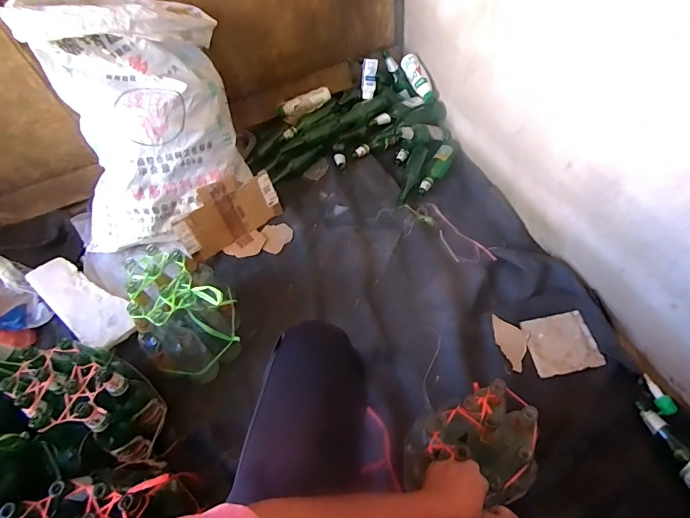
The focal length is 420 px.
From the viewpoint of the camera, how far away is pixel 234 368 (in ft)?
3.452

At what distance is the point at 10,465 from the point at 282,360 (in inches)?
26.59

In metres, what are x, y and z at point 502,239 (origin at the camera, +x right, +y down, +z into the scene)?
(0.477, -0.058, 1.247)

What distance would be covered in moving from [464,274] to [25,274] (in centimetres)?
123.7

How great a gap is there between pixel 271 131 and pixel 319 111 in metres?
0.206

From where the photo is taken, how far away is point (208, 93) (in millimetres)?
1144

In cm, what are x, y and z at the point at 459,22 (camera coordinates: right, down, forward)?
(33.7, -69.6, 121.9)

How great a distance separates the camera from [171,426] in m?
0.967

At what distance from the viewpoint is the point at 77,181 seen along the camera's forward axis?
1.412 meters

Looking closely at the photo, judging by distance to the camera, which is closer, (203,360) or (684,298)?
(684,298)

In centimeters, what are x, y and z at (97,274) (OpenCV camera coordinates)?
(-71.8, 4.4, 124.2)

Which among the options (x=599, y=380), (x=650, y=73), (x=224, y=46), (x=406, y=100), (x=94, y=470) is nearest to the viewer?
(x=650, y=73)

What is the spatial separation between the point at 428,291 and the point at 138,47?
3.084ft

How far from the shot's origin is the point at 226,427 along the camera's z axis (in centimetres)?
95.6

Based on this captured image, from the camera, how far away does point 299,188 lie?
4.704ft

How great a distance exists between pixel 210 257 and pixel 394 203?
0.598m

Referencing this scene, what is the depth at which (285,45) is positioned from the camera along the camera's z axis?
4.616 ft

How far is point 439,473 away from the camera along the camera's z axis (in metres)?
0.613

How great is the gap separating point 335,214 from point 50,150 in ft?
3.055

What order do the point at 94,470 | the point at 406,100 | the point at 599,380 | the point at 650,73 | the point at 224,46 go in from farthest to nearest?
the point at 406,100 > the point at 224,46 > the point at 599,380 > the point at 94,470 > the point at 650,73

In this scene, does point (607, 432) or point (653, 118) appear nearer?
point (653, 118)

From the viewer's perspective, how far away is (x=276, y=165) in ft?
4.725

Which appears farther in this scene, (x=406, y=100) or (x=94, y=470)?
(x=406, y=100)
